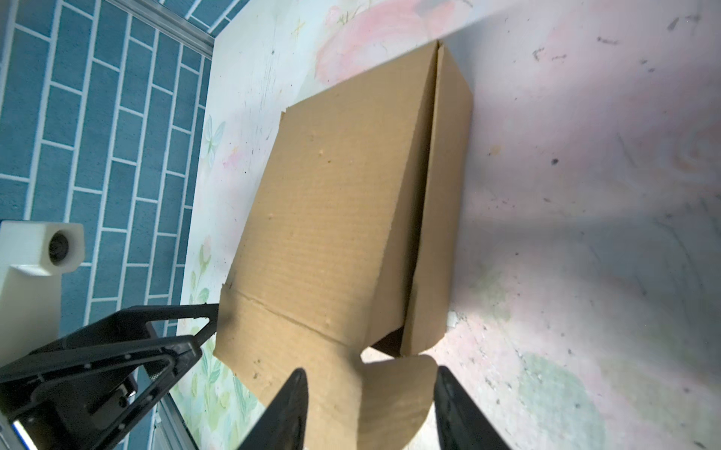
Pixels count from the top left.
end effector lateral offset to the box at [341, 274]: 1.1 centimeters to the left
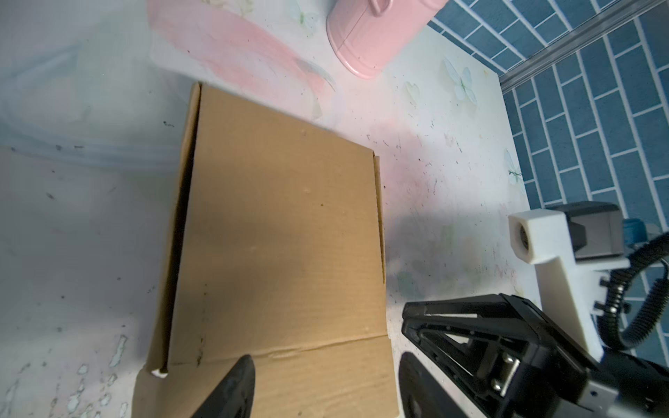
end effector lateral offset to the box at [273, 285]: 3.0 centimeters to the left
